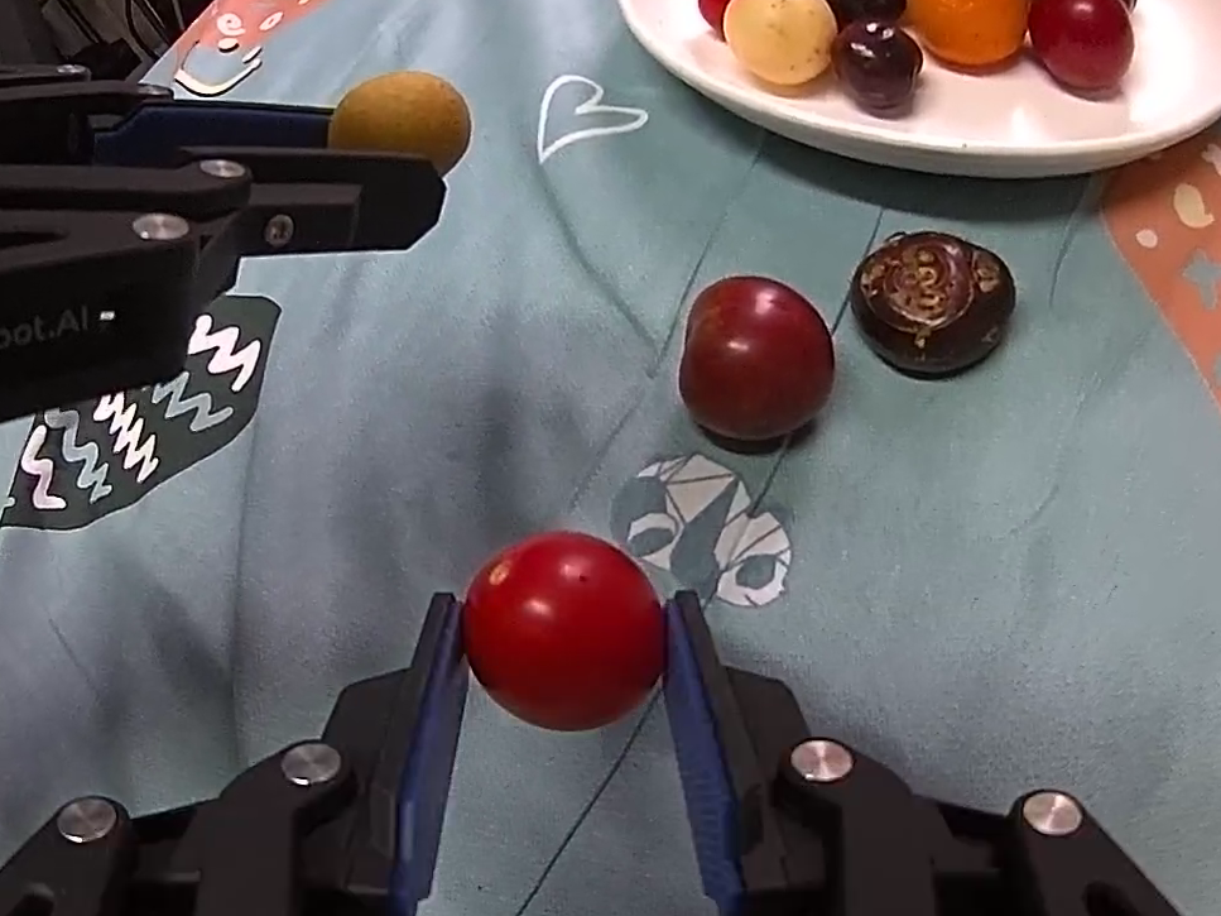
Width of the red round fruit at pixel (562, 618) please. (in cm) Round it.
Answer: about 3 centimeters
